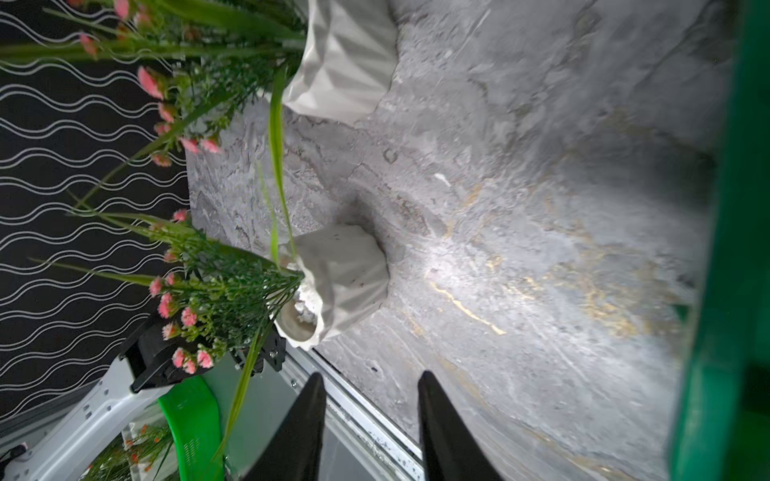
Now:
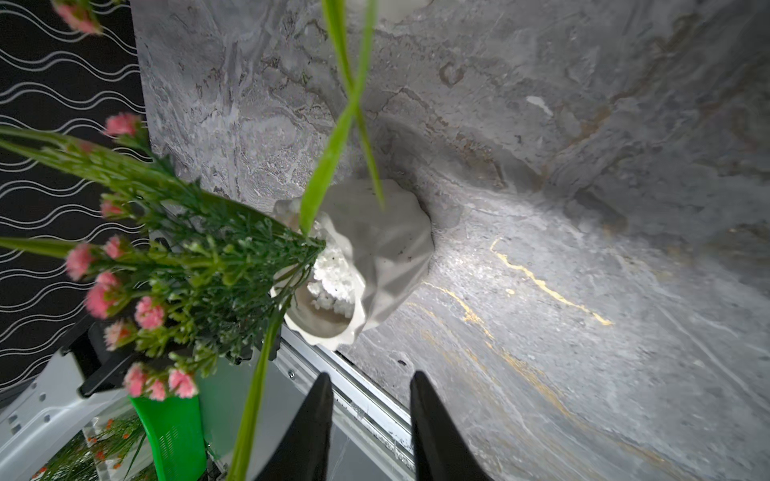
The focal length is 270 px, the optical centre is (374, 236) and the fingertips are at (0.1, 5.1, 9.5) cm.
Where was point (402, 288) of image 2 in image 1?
[356, 306]
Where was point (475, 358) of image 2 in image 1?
[423, 363]
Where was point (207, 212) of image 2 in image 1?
[222, 258]
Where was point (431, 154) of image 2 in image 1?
[382, 208]
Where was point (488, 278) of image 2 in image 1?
[425, 299]
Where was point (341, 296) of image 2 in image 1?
[315, 312]
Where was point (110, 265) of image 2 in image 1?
[169, 289]
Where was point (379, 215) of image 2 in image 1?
[340, 254]
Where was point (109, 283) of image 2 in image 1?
[168, 299]
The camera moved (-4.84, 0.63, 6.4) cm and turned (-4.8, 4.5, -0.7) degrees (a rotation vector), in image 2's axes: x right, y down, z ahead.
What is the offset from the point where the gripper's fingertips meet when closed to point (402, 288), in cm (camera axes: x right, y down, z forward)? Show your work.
In image 1: (356, 306)
Lens distortion: small
With the camera's turn undone = (356, 306) rotated by (4.8, -4.5, 0.7) degrees = (334, 282)
Disparity in x = 334 - 402 = -68 px
Pixels from centre = 334 - 374 = -40 px
Depth = (focal length * move right - pixels from centre * move ahead) / disparity = (270 * (-4.84) - (-40) * 6.4) / (-68) = (-1306.8 - (-256)) / (-68) = -1050.8 / (-68) = 15.5 cm
Right of the camera ~ 1.6 cm
Down from the camera ~ 2.8 cm
Offset = (right, down, depth) - fingertips = (1.6, 2.8, 15.5) - (0.1, 5.1, 9.5) = (1.5, -2.3, 6.0) cm
Between the fingers? no
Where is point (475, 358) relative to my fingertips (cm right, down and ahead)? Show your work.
In image 1: (423, 363)
Lens distortion: small
With the camera's turn undone = (423, 363) rotated by (4.8, -4.5, 0.7) degrees = (399, 336)
Disparity in x = 399 - 475 = -76 px
Pixels from centre = 399 - 374 = 25 px
Depth = (focal length * move right - pixels from centre * move ahead) / disparity = (270 * (-4.84) - 25 * 6.4) / (-76) = (-1306.8 - 160) / (-76) = -1466.8 / (-76) = 19.3 cm
Right of the camera ~ 7.2 cm
Down from the camera ~ 8.1 cm
Offset = (right, down, depth) - fingertips = (7.2, 8.1, 19.3) - (0.1, 5.1, 9.5) = (7.1, 3.0, 9.8) cm
Between the fingers? no
